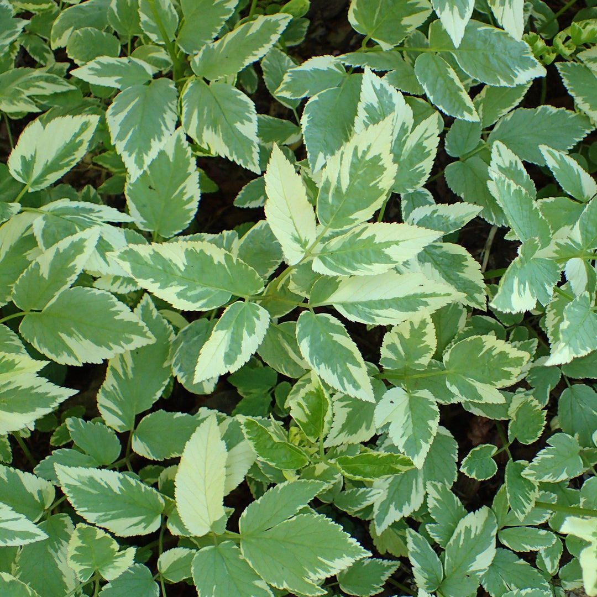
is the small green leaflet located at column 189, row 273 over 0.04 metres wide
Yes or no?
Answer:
No.
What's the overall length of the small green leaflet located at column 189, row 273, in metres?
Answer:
Approx. 0.06 metres.
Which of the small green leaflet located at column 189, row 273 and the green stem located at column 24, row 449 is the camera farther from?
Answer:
The green stem.
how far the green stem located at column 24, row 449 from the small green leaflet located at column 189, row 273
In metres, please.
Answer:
Approx. 0.16 metres.
